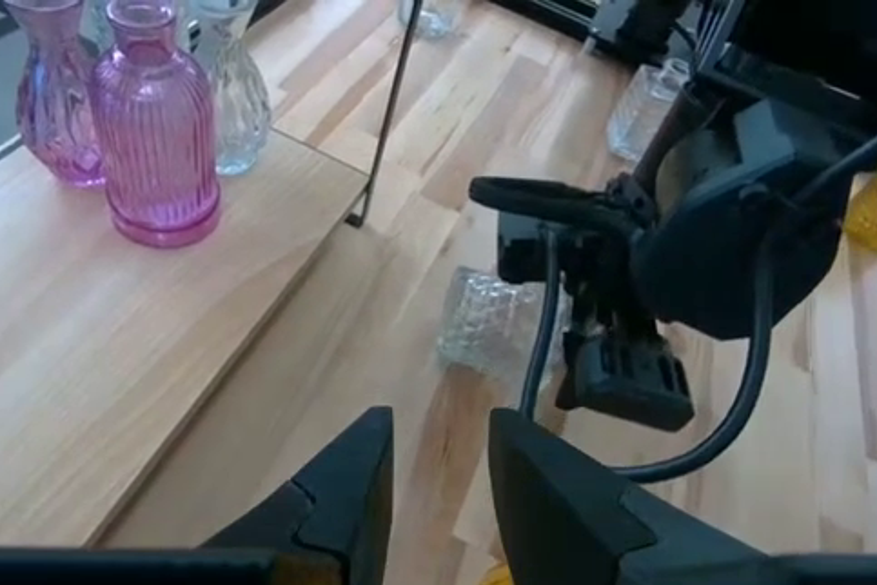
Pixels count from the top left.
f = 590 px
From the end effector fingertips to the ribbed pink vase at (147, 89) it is 25.6 cm.
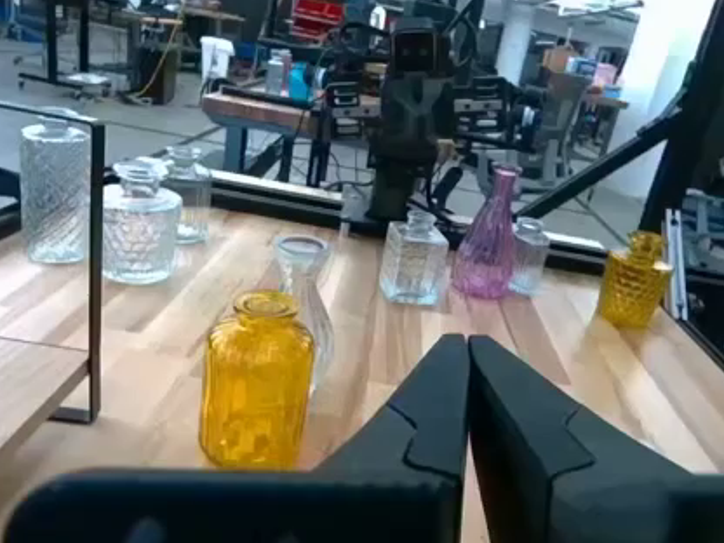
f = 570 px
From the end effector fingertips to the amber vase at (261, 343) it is 21.6 cm.
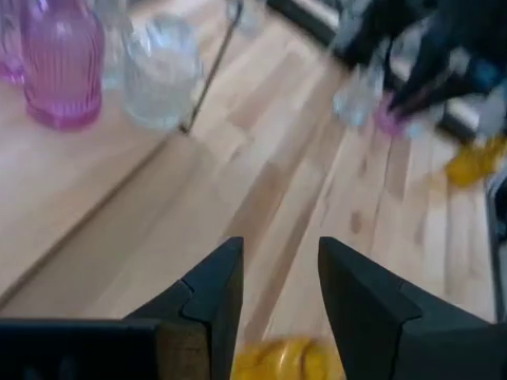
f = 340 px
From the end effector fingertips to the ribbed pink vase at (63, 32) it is 25.4 cm.
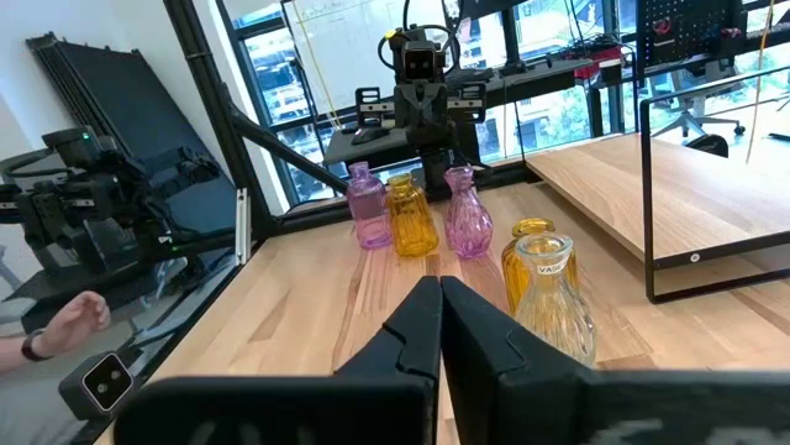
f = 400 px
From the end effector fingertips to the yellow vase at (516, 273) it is 22.7 cm.
